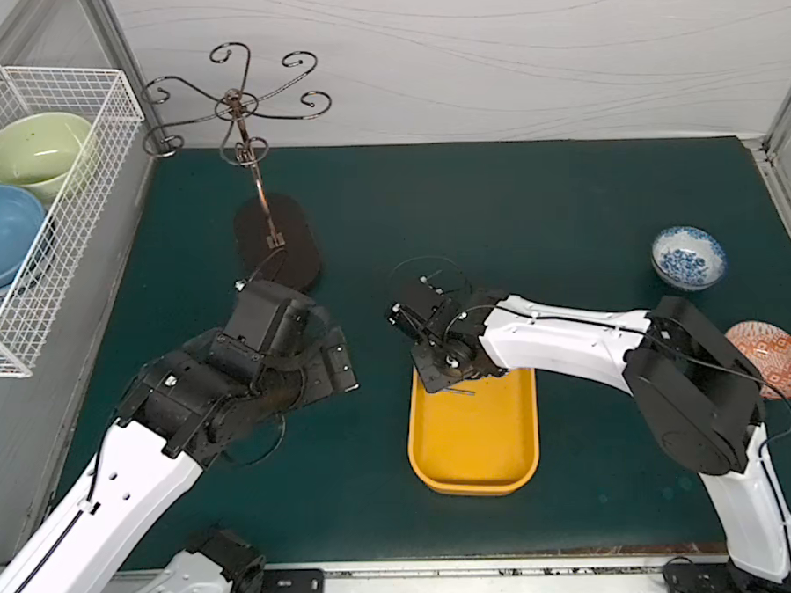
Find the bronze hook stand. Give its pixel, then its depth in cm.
(278, 243), 107.2 cm
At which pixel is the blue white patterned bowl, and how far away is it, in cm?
(690, 259), 105.9 cm
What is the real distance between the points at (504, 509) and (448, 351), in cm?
27.4
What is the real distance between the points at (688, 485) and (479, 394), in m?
0.30
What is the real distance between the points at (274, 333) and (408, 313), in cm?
22.4
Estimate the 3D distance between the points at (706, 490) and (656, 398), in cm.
18.2
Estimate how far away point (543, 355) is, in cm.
61.2
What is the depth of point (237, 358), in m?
0.55
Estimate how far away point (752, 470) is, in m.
0.57
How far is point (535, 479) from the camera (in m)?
0.78
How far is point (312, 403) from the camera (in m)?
0.67
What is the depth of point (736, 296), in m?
1.03
